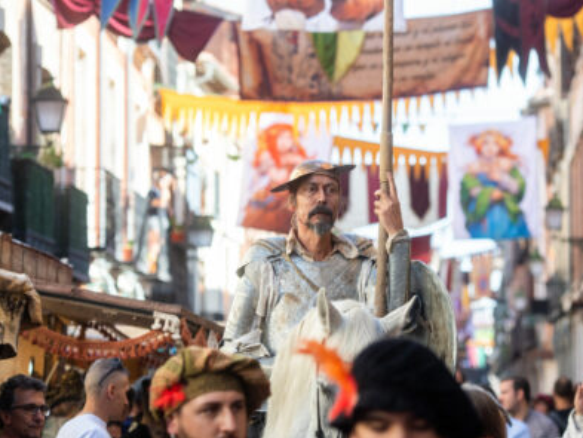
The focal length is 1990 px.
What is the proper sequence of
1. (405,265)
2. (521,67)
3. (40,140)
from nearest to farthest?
(405,265) → (521,67) → (40,140)

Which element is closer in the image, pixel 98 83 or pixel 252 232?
pixel 98 83

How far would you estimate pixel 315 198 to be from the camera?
788 centimetres

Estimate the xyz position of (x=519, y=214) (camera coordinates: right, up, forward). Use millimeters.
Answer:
(3600, 70, 31279)

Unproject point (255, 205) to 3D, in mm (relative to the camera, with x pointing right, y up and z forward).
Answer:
(-518, 194, 28918)

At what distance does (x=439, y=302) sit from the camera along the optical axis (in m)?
7.57

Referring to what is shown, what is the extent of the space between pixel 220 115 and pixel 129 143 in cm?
1188

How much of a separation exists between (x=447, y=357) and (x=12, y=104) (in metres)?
20.1

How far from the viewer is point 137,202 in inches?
1422

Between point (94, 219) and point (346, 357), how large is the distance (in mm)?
25966

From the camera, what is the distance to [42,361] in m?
17.0

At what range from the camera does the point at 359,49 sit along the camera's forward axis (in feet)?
69.4

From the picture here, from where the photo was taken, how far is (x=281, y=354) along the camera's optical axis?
644 centimetres

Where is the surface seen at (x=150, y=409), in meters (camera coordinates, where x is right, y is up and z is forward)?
(-0.36, -0.48, 5.05)

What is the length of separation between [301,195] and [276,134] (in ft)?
70.0

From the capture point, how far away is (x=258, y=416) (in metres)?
7.09

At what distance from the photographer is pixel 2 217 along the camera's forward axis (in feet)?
77.9

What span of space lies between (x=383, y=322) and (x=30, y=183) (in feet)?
60.5

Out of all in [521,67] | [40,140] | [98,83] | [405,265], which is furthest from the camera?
[98,83]

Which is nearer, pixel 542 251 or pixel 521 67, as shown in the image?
pixel 521 67

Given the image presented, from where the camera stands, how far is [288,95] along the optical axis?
21.4 meters

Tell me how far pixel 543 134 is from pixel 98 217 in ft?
119

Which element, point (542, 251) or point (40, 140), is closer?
point (40, 140)
